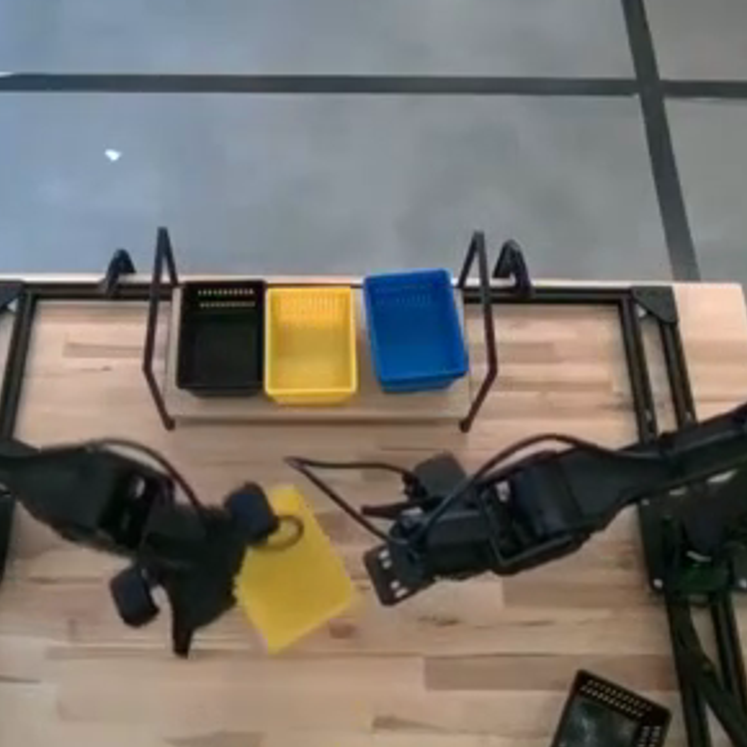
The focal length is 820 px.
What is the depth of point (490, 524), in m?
0.668
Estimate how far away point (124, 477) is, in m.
0.693
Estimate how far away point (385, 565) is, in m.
0.757
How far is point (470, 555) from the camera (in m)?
0.667
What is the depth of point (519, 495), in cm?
65.4
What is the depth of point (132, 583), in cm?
83.2
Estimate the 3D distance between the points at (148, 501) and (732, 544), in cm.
63.5
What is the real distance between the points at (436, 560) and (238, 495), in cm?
24.4
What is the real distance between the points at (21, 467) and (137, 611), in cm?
22.1
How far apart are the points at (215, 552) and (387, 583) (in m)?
0.169
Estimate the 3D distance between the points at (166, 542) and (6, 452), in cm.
15.1
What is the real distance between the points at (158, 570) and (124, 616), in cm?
8.6
